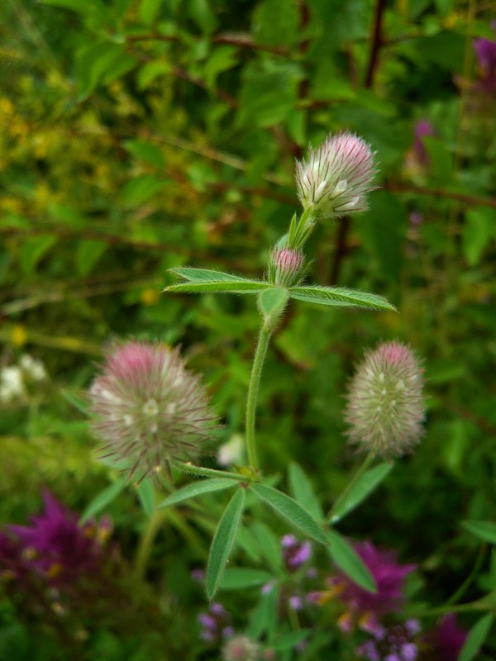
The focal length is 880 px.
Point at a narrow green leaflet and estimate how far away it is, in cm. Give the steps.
Position in the image: (224, 541)
Edges: (208, 597), (240, 487)
Apparent size = sqrt((240 - 208)^2 + (597 - 487)^2) = 115 px
Real size: about 1.8 cm
Depth = focal length * real size / apparent size = 880 * 1.8 / 115 = 13.8 cm
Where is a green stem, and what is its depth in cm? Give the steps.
Position in the image: (255, 392)
Edges: (251, 468), (263, 325)
Apparent size = sqrt((263 - 251)^2 + (468 - 325)^2) = 144 px
Real size: about 2.1 cm
Depth = focal length * real size / apparent size = 880 * 2.1 / 144 = 12.8 cm
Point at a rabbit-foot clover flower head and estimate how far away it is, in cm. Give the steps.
Position in the image: (149, 406)
Edges: (117, 344), (175, 459)
Apparent size = sqrt((175 - 117)^2 + (459 - 344)^2) = 129 px
Real size: about 2.0 cm
Depth = focal length * real size / apparent size = 880 * 2.0 / 129 = 13.6 cm
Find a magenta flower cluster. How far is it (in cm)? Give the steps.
Position in the image: (366, 600)
Edges: (348, 630), (393, 551)
Apparent size = sqrt((393 - 348)^2 + (630 - 551)^2) = 91 px
Real size: about 1.8 cm
Depth = focal length * real size / apparent size = 880 * 1.8 / 91 = 17.4 cm
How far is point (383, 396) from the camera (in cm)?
14.4
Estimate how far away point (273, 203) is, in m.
0.226
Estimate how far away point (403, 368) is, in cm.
14.1
